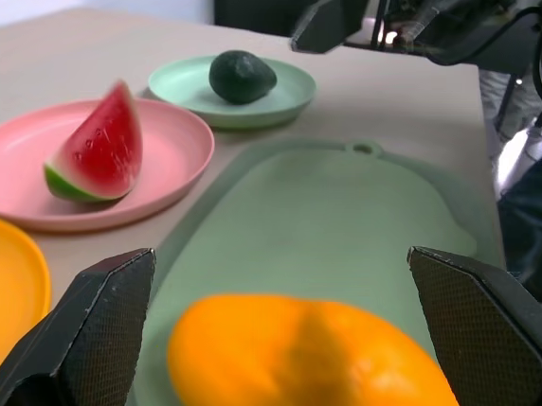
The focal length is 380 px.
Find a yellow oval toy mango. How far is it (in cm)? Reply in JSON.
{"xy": [278, 373], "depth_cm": 12.1}
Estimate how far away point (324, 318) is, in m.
0.133
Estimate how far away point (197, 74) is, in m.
0.479
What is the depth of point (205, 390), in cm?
12.6
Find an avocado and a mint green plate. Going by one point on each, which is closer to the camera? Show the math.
Avocado: pixel (242, 79), depth: about 39.3 cm
Mint green plate: pixel (180, 83), depth: about 45.4 cm
Compare the depths: 39.3 < 45.4
Answer: avocado
